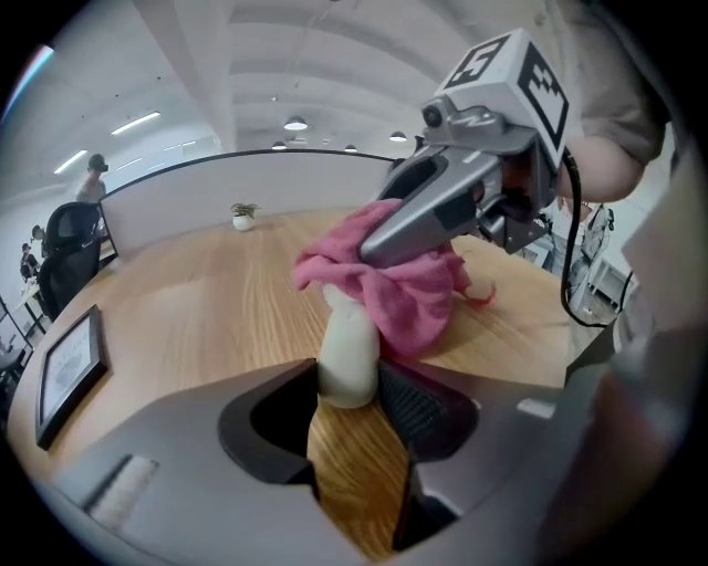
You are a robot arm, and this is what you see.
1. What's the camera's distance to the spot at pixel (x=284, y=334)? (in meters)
approximately 0.140 m
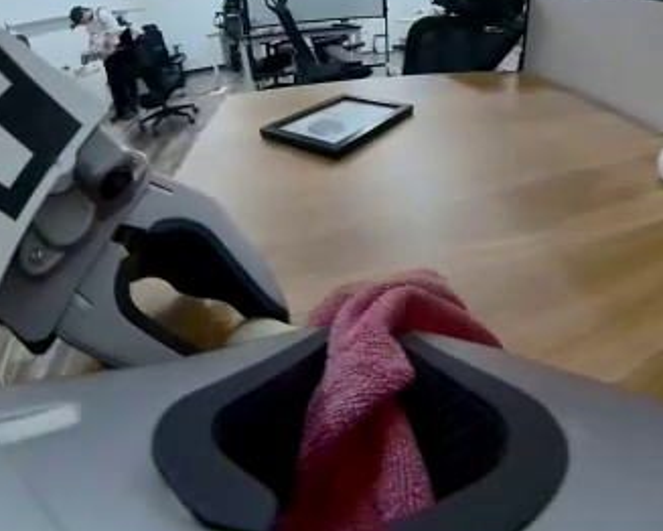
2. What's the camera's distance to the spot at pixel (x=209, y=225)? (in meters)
approximately 0.180 m
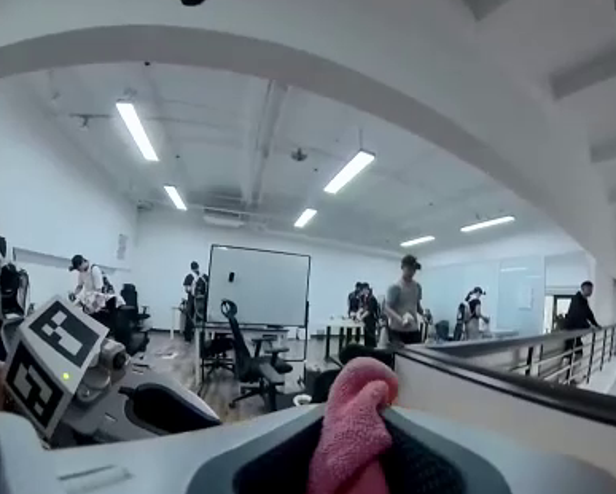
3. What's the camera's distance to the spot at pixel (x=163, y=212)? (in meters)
approximately 5.576 m
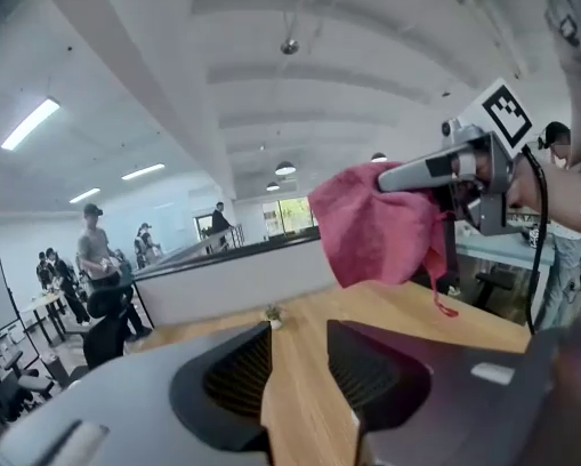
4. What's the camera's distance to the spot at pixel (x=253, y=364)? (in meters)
approximately 0.079 m
